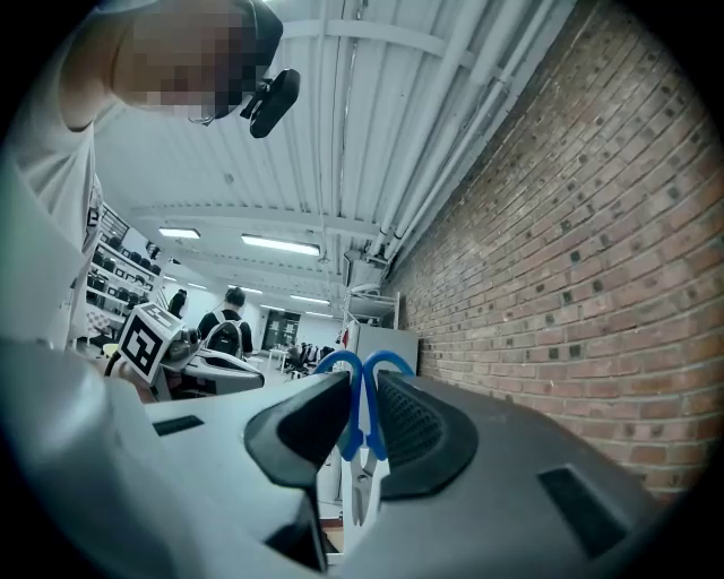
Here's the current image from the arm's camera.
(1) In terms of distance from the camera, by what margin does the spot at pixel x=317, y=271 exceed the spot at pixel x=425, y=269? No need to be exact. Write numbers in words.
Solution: eight feet
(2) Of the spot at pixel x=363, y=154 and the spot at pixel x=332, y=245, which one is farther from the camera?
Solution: the spot at pixel x=332, y=245
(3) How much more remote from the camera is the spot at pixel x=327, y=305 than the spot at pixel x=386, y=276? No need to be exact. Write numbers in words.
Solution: four feet
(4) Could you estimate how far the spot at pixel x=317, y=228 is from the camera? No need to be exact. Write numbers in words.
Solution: seven feet
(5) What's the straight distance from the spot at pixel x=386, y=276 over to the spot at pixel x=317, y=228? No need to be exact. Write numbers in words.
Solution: five feet
